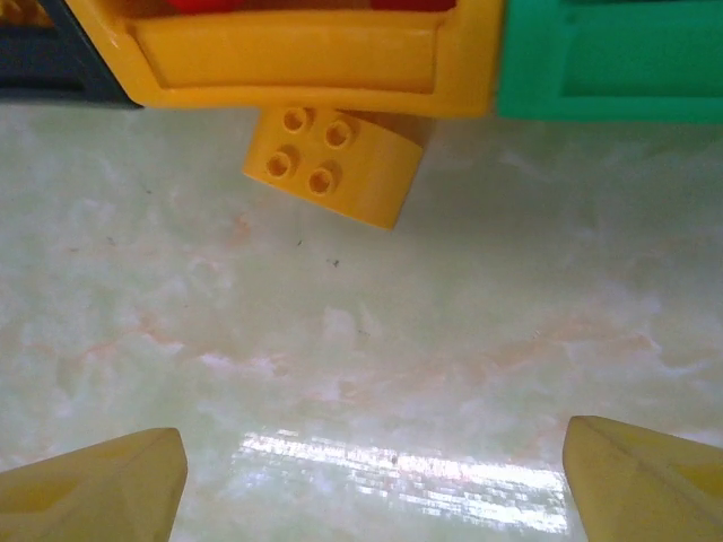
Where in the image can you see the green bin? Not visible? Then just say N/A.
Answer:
[610, 68]
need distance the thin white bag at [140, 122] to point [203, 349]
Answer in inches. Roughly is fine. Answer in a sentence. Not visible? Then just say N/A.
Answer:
N/A
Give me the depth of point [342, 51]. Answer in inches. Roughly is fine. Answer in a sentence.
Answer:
I'd estimate 5 in.
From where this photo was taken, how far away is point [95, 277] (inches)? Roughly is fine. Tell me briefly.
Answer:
About 8 in from the camera.
